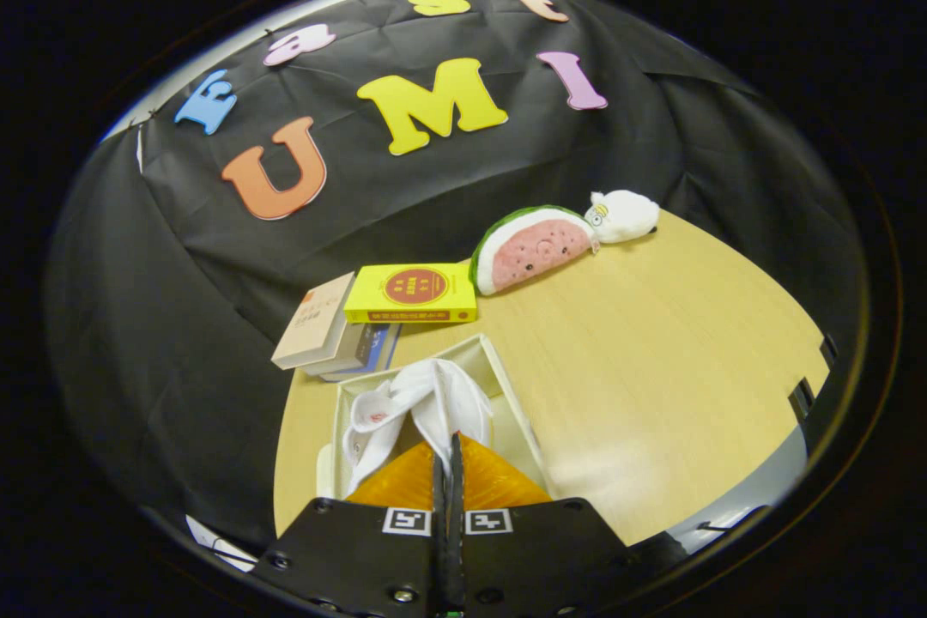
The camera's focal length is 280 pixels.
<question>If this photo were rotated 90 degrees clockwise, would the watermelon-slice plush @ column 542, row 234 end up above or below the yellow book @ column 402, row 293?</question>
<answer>below</answer>
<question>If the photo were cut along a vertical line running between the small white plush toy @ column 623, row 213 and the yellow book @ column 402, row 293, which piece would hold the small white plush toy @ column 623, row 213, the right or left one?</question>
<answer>right</answer>
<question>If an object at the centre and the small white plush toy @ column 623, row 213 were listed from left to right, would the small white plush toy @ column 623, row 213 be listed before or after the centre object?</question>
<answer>after</answer>
